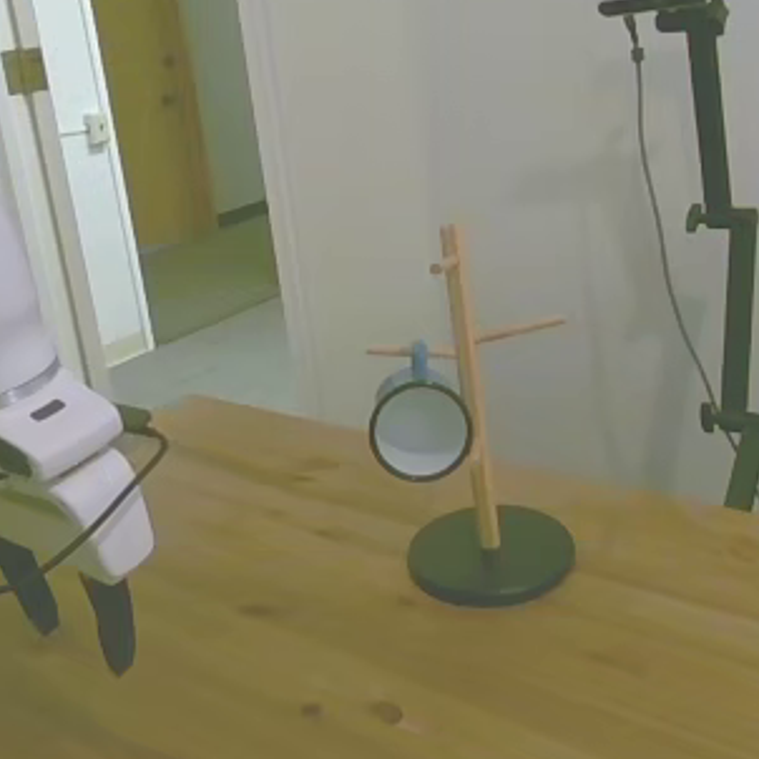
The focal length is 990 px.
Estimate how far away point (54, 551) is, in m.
0.637
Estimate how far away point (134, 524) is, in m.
0.608
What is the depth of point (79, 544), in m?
0.610
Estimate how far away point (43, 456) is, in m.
0.574
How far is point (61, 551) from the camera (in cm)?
62.9
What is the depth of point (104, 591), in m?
0.644
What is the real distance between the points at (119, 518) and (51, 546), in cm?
6.8
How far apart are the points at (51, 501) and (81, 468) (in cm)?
4.1
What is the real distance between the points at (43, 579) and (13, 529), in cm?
8.2
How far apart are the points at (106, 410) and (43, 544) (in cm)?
10.7
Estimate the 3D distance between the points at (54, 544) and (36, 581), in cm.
10.9
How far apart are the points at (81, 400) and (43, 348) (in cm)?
4.2
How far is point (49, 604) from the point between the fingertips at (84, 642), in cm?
4.4
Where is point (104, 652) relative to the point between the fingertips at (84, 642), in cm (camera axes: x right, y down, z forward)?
2.5, -0.9, -4.3
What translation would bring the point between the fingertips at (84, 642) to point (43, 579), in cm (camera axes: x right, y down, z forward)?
-3.4, -4.0, 1.8
